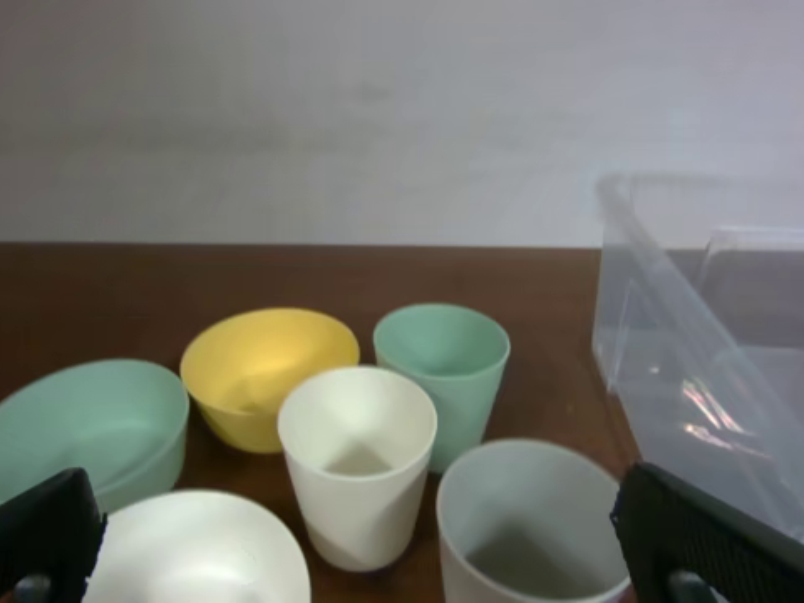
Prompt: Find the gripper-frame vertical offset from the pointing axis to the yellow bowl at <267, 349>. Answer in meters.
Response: down by 0.146 m

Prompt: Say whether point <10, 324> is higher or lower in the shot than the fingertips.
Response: higher

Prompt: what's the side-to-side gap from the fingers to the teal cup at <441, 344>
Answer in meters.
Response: right by 0.051 m

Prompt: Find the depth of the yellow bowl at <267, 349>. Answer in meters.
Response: 0.424 m

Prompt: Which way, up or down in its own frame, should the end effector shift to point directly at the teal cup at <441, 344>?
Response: down

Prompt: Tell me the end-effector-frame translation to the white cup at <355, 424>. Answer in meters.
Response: left by 0.004 m / down by 0.124 m / forward by 0.175 m

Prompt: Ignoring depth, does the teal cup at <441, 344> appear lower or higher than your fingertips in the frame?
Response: higher

